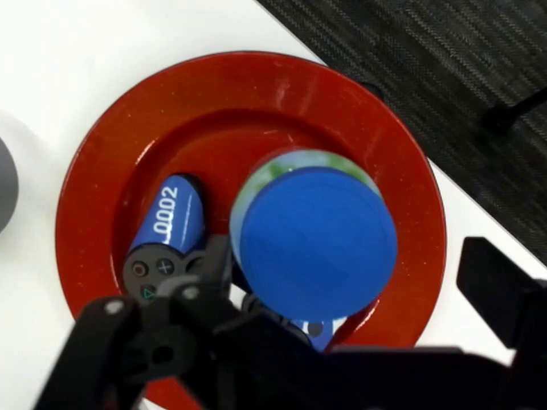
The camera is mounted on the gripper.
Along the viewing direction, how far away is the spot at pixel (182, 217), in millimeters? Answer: The camera sees the spot at pixel (182, 217) at a depth of 251 millimeters.
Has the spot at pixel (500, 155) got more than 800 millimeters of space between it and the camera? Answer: yes
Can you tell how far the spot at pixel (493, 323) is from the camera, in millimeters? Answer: Seen from the camera, the spot at pixel (493, 323) lies at a depth of 137 millimeters.
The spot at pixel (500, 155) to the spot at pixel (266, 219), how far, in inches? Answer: distance from the spot at pixel (500, 155) to the spot at pixel (266, 219) is roughly 42.0 inches
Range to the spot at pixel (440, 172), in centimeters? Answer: The depth of the spot at pixel (440, 172) is 28.6 centimeters.
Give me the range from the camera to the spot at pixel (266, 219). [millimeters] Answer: The distance between the lens and the spot at pixel (266, 219) is 155 millimeters.
